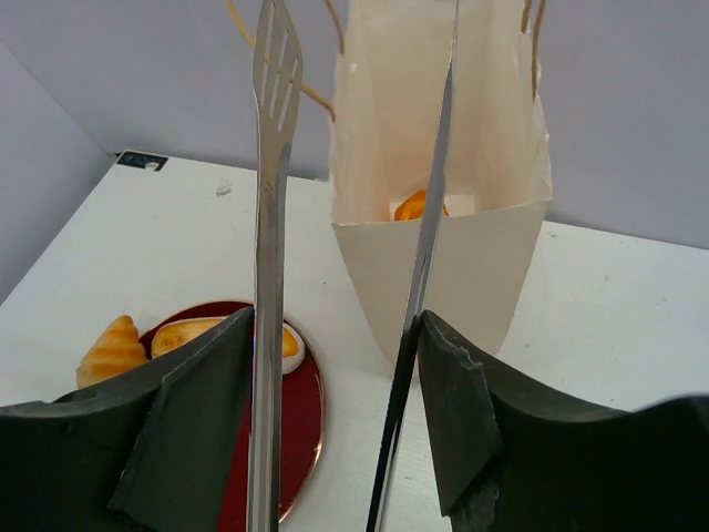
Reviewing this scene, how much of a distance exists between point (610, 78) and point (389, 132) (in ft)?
0.748

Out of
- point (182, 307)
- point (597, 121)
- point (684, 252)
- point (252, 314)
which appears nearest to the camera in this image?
point (252, 314)

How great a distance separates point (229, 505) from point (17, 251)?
0.597 meters

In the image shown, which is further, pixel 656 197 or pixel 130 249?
pixel 130 249

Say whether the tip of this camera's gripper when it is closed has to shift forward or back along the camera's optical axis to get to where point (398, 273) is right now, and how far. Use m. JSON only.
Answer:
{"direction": "forward", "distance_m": 0.143}

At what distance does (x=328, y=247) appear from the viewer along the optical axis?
619 millimetres

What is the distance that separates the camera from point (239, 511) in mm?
459

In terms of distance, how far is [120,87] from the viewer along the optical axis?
674 millimetres

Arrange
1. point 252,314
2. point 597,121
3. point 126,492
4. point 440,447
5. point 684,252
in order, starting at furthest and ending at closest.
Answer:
point 684,252, point 597,121, point 252,314, point 440,447, point 126,492

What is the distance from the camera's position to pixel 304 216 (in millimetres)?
657

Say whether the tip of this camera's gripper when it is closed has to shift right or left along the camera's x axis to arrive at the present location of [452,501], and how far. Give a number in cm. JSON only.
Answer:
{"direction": "right", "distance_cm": 2.9}

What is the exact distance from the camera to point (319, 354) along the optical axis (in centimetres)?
53.9

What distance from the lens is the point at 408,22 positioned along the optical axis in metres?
0.408

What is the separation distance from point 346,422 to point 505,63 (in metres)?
0.396

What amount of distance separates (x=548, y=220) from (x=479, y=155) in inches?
5.45

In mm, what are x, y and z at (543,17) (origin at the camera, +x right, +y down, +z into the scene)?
(152, -206, 346)

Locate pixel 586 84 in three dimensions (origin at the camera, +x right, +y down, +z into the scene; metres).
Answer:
(0.220, -0.178, 0.408)

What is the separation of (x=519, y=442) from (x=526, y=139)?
28.5cm

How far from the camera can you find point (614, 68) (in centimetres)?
38.8

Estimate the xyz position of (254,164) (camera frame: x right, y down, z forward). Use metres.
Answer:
(-0.170, -0.182, 0.730)

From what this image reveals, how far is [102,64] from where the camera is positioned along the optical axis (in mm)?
644

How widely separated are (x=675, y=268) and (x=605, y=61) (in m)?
0.268

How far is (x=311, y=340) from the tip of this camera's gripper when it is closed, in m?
0.409

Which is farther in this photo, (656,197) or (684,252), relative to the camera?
(684,252)

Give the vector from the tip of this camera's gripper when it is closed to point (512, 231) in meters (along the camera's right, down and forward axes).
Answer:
(0.099, -0.041, 0.105)

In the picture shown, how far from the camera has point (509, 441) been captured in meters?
0.064
